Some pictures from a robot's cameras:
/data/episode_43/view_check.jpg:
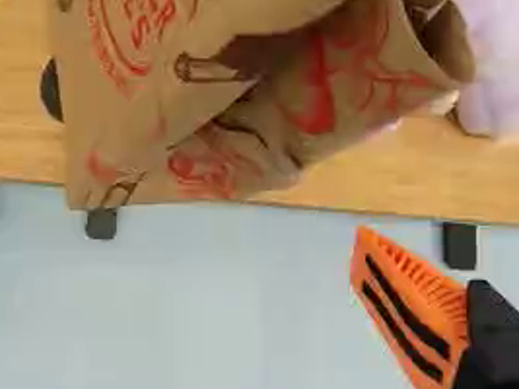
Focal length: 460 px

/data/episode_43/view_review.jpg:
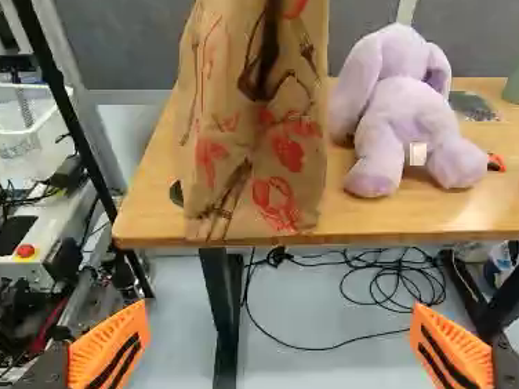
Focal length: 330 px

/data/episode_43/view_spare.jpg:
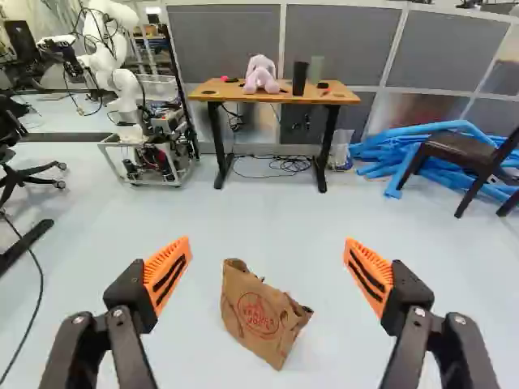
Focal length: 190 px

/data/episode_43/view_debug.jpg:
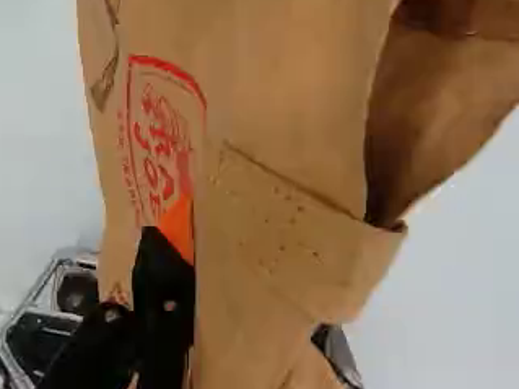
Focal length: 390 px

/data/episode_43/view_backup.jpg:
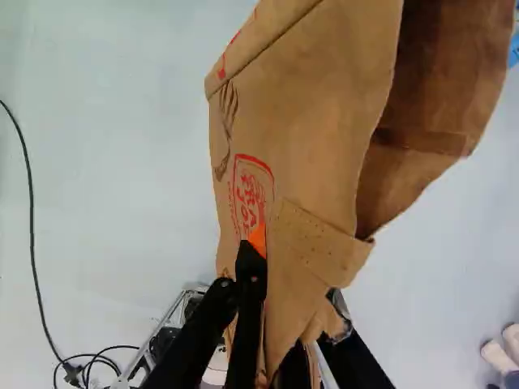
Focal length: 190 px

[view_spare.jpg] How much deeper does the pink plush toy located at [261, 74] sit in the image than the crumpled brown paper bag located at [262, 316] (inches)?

Taking the crumpled brown paper bag located at [262, 316] as the reference, the pink plush toy located at [261, 74] is farther away by 17.1 inches.

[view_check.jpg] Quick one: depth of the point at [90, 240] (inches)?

Seen from the camera, the point at [90, 240] lies at a depth of 42.4 inches.

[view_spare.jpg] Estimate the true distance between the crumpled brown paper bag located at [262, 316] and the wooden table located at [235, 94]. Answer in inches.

The Euclidean distance from the crumpled brown paper bag located at [262, 316] to the wooden table located at [235, 94] measures 48.9 inches.

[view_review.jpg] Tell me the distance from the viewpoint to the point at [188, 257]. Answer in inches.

The distance between the lens and the point at [188, 257] is 53.3 inches.

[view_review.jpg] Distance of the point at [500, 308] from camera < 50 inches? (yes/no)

yes

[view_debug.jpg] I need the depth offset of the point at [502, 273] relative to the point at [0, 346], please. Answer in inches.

The camera's distance to the point at [502, 273] is greater than its distance to the point at [0, 346] by 25.3 inches.

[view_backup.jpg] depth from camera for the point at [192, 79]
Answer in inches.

The distance between the lens and the point at [192, 79] is 33.9 inches.

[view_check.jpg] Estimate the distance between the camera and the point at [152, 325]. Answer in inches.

The distance from the camera to the point at [152, 325] is 42.8 inches.

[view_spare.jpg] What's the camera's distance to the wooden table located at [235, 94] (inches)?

Relative to the camera, the wooden table located at [235, 94] sits at a depth of 48.7 inches.

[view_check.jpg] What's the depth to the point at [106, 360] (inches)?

The camera is separated from the point at [106, 360] by 41.3 inches.

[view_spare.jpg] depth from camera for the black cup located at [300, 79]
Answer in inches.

The black cup located at [300, 79] is at a depth of 46.6 inches.

